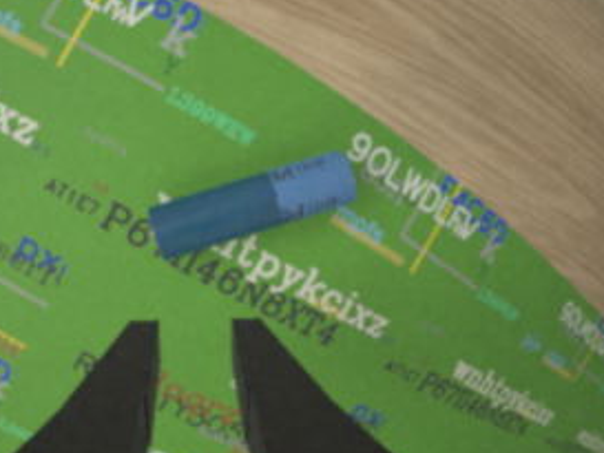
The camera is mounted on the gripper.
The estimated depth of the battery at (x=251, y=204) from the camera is 13.6 cm.
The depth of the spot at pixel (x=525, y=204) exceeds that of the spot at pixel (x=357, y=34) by 3.6 cm.
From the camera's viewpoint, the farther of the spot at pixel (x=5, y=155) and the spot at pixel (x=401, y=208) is the spot at pixel (x=401, y=208).
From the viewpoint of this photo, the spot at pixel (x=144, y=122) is 13.8 cm away.
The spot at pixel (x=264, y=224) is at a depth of 14.0 cm.
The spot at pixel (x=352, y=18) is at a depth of 15.1 cm.
